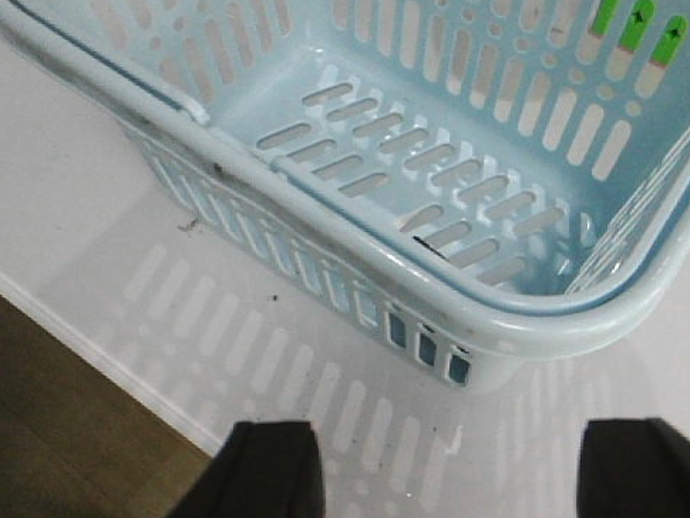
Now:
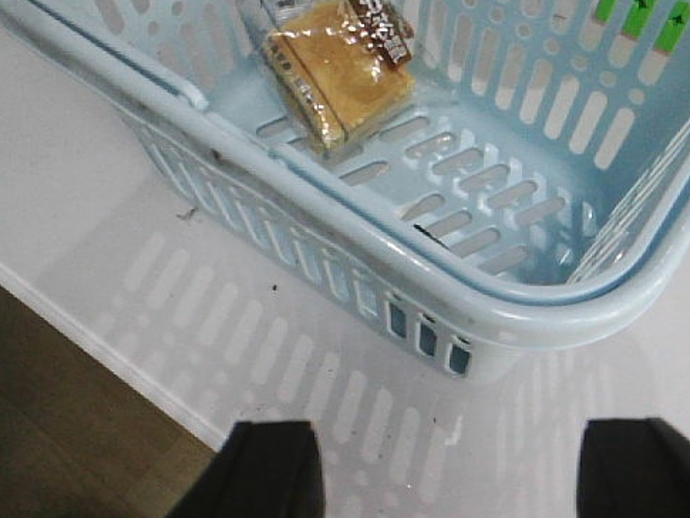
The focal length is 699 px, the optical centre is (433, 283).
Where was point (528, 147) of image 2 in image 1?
[527, 158]
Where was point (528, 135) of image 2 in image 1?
[526, 147]
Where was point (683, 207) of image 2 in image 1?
[679, 218]
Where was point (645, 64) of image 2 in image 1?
[642, 77]
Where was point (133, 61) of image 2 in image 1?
[136, 76]
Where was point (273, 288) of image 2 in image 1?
[274, 298]
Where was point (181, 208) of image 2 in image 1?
[182, 219]
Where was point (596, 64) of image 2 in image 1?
[594, 77]
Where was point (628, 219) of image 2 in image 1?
[625, 230]
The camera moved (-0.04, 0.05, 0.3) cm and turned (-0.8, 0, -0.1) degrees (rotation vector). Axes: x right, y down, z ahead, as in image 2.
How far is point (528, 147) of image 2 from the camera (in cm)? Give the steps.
Same point in image 1: (527, 158)
Lens distortion: small
Corrected for the turn = (527, 158) rotated by (0.8, 0, 0.1) degrees = (527, 148)
Disparity in x = 527 - 528 = -1 px, too small to triangulate
Depth by eye: about 47.3 cm
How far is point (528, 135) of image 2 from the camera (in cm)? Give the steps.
Same point in image 1: (526, 147)
Lens distortion: small
Corrected for the turn = (526, 147) rotated by (0.8, 0, 0.1) degrees = (527, 137)
Disparity in y = 137 - 135 = 2 px, too small to triangulate
Depth by eye: about 46.9 cm
